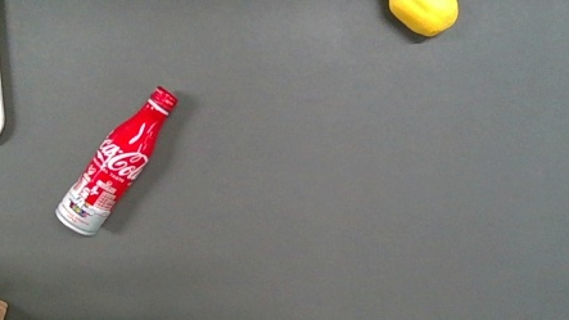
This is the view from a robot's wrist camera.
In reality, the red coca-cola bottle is 49 millimeters wide.
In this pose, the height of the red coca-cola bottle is 64 millimeters.
